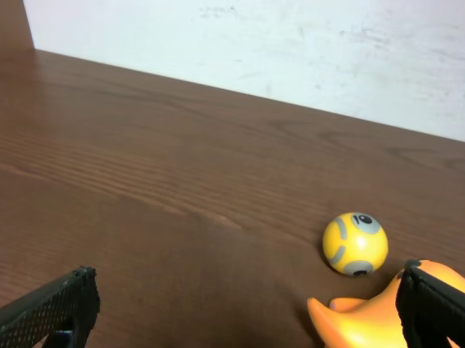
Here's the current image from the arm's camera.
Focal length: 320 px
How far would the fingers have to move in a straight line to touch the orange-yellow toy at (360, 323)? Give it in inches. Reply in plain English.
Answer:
The straight-line distance between the gripper tips and the orange-yellow toy at (360, 323) is 5.8 inches.
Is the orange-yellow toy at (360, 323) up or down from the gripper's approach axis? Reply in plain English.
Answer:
To aim directly at the orange-yellow toy at (360, 323), the end effector must shift, in its own frame, down.
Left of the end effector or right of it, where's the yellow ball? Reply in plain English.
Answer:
The yellow ball lies to the gripper's right.
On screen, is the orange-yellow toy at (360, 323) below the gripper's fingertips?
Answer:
Yes.
